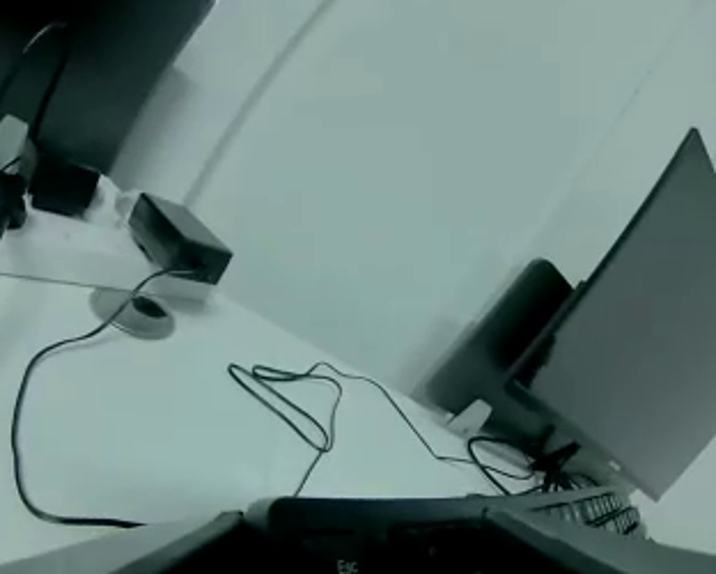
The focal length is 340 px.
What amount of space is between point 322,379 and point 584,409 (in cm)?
32.2

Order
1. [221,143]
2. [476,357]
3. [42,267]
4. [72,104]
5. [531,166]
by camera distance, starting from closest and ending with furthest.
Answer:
[42,267], [72,104], [221,143], [476,357], [531,166]

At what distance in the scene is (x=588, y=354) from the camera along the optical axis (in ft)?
1.109

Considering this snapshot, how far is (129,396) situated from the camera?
0.173 metres

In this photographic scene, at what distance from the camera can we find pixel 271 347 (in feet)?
1.110

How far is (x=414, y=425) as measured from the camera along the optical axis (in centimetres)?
38.1

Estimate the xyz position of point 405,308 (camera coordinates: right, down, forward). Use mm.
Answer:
(72, 32, 524)

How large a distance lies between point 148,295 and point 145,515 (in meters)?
0.196

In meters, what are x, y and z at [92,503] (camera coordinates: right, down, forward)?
(-0.114, 0.087, 0.108)

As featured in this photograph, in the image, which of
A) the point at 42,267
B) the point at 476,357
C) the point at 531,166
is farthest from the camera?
the point at 531,166

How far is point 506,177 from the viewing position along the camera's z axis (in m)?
0.494

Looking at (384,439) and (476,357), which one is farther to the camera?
(476,357)

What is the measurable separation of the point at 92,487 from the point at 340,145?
423 mm

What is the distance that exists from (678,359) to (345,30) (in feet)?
2.023

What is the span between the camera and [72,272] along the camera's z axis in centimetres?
21.2

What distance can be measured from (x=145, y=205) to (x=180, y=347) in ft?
0.391

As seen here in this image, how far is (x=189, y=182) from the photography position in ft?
1.295

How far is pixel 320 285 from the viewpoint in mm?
483

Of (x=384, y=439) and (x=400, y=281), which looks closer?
(x=384, y=439)

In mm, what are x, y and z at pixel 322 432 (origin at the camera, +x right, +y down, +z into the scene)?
(-29, 117, 262)

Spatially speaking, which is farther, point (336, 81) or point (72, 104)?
point (336, 81)

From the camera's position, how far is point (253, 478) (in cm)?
17.8

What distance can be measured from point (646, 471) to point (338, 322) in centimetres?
61.1
